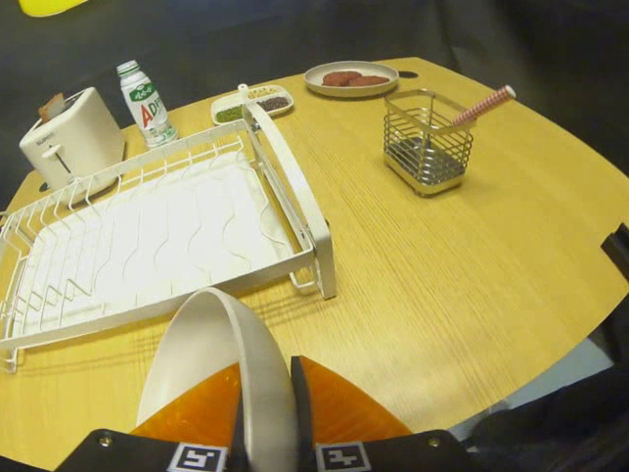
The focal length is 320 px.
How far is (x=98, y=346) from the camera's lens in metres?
0.230

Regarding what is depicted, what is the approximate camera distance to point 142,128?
442mm

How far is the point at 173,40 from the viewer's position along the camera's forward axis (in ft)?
2.027

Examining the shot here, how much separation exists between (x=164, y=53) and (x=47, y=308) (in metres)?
0.743

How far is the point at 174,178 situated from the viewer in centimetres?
40.1

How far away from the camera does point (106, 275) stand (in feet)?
0.968

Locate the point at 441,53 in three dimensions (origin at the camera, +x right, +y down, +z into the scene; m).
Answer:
(0.492, -0.760, 0.928)

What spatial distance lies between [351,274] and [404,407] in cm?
13.0

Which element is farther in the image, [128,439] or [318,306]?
[318,306]

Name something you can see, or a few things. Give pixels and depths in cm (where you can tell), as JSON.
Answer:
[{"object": "small bottle", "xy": [146, 105], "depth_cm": 40.8}, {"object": "wooden table", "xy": [474, 283], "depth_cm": 24.1}, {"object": "white toaster", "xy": [73, 138], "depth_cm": 34.5}, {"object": "metal wire basket", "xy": [424, 144]}, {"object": "divided dish", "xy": [253, 104]}, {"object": "white wire dish rack", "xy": [152, 239]}]

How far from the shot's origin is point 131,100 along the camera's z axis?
39.2cm

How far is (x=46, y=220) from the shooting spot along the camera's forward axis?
1.269 feet

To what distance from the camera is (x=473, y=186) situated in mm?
323

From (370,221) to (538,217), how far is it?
0.617 feet

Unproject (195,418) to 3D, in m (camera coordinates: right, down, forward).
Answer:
(-0.036, 0.067, 0.081)

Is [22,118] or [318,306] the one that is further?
[22,118]

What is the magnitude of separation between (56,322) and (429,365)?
0.366 meters
